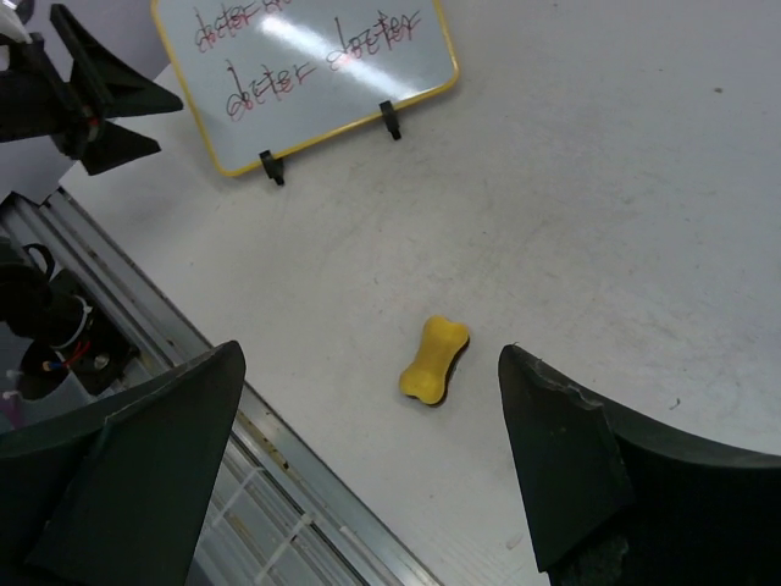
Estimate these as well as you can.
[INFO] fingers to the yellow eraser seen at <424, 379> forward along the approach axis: 118 mm
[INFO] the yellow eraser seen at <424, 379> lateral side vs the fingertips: right
